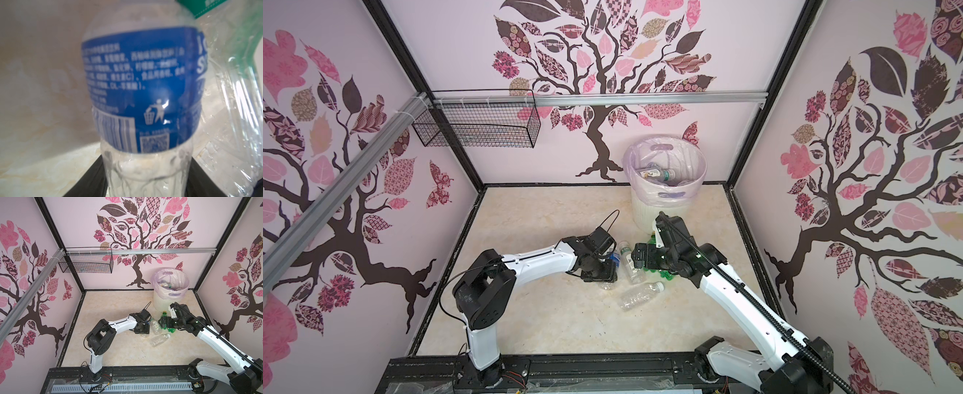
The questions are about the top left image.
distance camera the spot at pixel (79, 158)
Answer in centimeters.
11.5 cm
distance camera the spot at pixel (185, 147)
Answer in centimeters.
14.1 cm
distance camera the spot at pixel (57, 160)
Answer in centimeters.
11.2 cm
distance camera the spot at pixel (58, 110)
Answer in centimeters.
9.8 cm
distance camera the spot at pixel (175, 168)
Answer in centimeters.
6.3 cm
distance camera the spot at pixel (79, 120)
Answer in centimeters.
10.4 cm
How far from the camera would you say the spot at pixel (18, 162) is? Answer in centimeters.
10.5 cm
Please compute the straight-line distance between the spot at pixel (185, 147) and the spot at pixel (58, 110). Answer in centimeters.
14.7 cm
